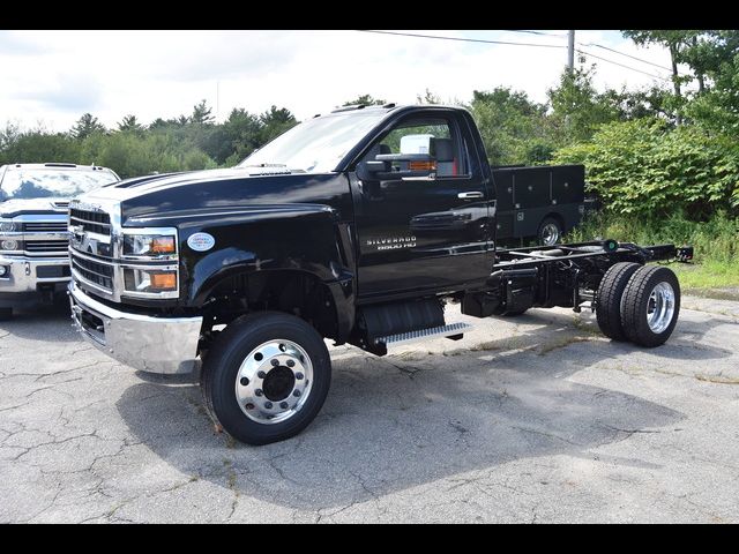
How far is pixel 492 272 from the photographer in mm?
6332

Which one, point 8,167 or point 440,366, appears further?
point 8,167

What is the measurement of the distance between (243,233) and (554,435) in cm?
247

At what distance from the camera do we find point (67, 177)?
380 inches

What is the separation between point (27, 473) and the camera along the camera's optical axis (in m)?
4.19

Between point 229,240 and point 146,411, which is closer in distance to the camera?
point 229,240

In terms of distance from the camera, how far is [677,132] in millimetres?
14719

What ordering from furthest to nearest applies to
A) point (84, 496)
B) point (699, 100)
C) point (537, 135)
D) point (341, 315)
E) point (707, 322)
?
point (537, 135) > point (699, 100) > point (707, 322) > point (341, 315) > point (84, 496)

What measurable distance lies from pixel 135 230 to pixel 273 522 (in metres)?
1.95

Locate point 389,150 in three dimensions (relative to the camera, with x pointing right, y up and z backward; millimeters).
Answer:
(157, 982, -5449)

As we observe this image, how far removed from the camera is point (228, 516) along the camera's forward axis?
364 centimetres

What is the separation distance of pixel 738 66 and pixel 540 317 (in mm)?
9683

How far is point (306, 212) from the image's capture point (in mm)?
4773

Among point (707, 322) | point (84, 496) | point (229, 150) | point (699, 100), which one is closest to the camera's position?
point (84, 496)

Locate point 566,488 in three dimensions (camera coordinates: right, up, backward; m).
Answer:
(1.10, -1.18, -3.92)

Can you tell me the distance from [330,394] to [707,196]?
1068 centimetres

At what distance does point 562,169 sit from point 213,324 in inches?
447

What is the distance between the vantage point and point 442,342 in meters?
7.34

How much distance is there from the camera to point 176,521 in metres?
3.61

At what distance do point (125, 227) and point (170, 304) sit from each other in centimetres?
55

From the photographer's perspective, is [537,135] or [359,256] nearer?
[359,256]

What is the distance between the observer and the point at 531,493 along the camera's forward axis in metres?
3.86

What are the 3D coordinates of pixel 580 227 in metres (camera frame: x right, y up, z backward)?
(4.57, 1.07, -15.23)
